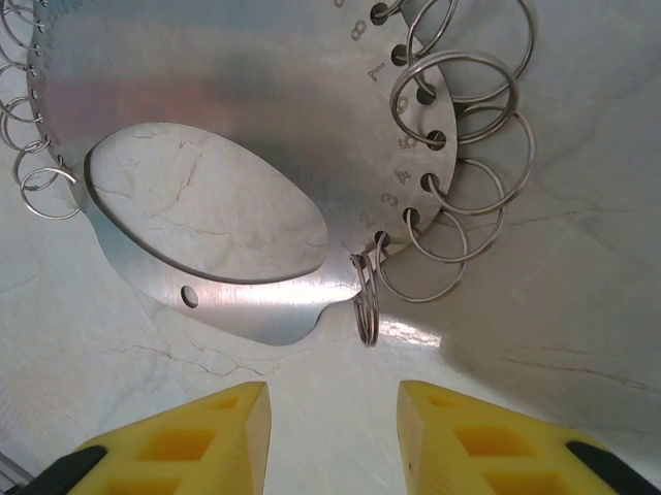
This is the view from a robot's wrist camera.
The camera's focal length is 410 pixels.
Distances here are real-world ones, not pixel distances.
1. How far off is pixel [232, 356] from pixel [238, 52]?
10.1 cm
2. Along the viewing direction, how far away is pixel [96, 161]?
16.1 cm
3. How far into the scene is pixel [499, 172], counting from the camera?
8.5 cm
4. Check: pixel [516, 418] nearer than 9 cm to camera?
yes
5. Is it pixel [232, 356] or pixel [238, 52] that's farther from the camera?
pixel [232, 356]
6. Please report the distance between the lens and pixel [584, 385].
8.6 cm
7. Quick one: depth of pixel [356, 44]?
9.3 cm
